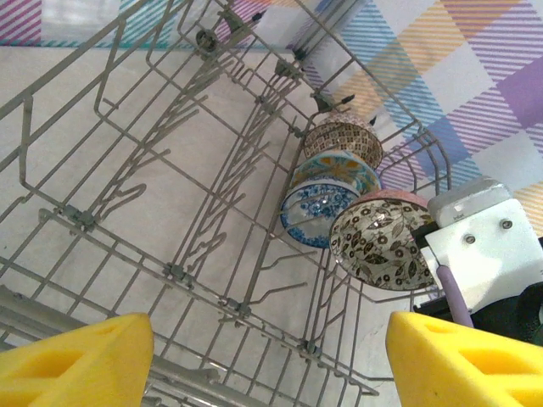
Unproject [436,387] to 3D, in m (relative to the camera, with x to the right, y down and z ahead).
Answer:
(0.035, 0.038, 0.068)

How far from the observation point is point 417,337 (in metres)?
0.08

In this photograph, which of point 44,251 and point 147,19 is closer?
point 44,251

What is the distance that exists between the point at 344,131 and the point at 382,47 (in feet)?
0.98

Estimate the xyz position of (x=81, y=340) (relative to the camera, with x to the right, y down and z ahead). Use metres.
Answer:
(-0.041, 0.030, 0.073)

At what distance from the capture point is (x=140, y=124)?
0.43m

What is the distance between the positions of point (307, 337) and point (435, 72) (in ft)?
1.68

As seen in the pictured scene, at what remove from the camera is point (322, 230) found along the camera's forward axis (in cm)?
48.9

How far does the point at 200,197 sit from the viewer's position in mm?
436

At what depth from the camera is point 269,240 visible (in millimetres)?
457

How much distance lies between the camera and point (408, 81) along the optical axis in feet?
2.09

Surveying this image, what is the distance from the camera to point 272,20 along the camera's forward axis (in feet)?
2.02

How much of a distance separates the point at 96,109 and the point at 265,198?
248 millimetres

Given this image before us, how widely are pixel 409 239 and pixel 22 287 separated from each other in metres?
0.38

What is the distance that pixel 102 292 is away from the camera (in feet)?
1.07

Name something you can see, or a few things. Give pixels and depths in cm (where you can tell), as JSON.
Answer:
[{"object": "blue bowl", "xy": [310, 214]}, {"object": "orange-and-teal bowl", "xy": [335, 170], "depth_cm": 42.9}, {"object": "brown-patterned bowl", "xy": [344, 136], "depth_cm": 46.7}]

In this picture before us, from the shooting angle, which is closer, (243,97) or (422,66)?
(243,97)
